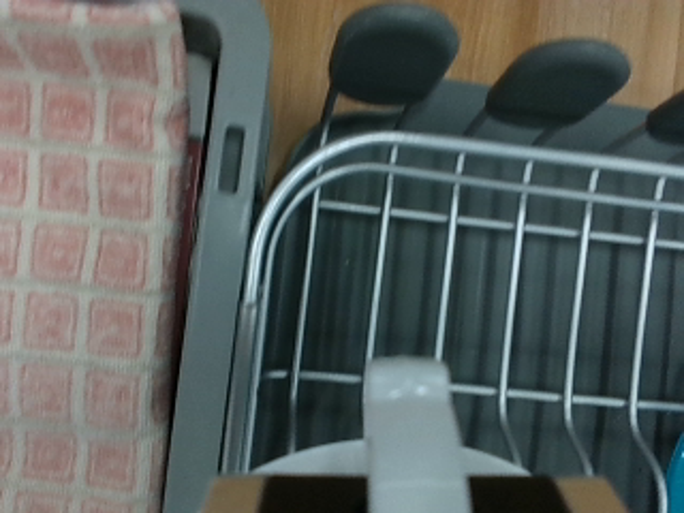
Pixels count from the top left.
the point at x=437, y=78 depth (from camera): 22.3 cm
the point at x=150, y=18 z-depth: 19.3 cm
measured depth of the point at x=43, y=458: 22.4 cm
distance from camera to the point at x=605, y=195: 25.6 cm
lens-to-point at x=313, y=291 distance: 30.4 cm
distance from camera to the point at x=629, y=221: 32.5 cm
distance from camera to the point at x=343, y=148: 21.3 cm
